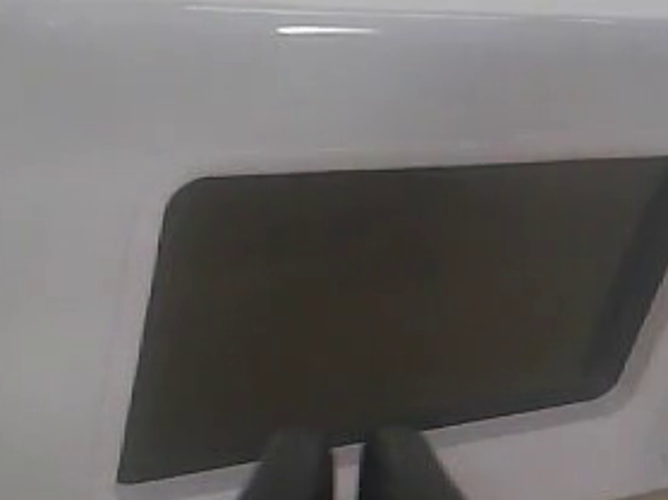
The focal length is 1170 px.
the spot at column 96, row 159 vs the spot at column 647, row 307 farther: spot at column 647, row 307
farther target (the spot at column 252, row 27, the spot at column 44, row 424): spot at column 44, row 424
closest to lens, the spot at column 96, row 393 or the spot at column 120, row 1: spot at column 120, row 1
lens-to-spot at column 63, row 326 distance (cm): 33
